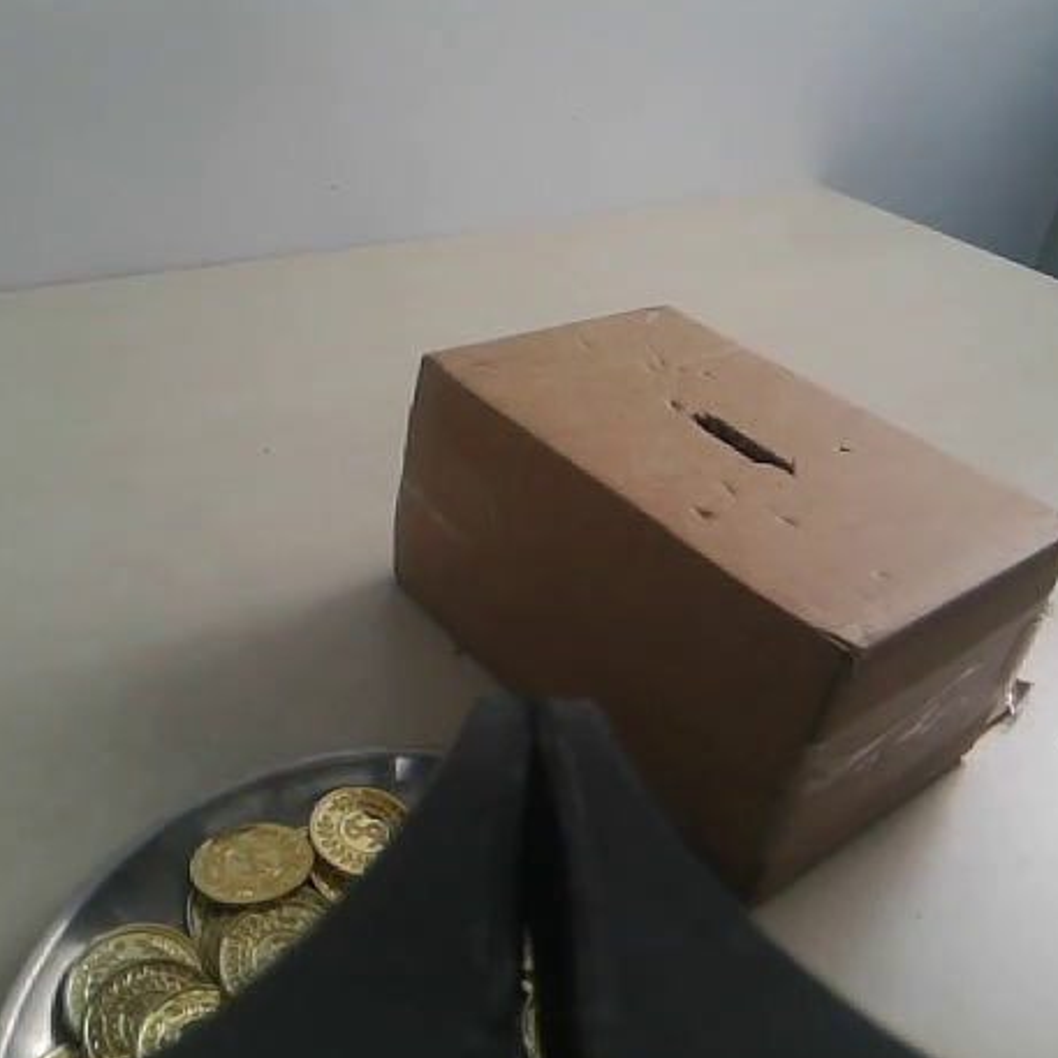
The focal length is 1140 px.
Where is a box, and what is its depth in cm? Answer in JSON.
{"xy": [651, 524], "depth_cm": 33.8}
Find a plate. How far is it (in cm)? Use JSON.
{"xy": [142, 887], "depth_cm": 31.7}
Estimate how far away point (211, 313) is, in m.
0.663
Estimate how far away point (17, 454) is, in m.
0.509
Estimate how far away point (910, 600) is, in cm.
32.0
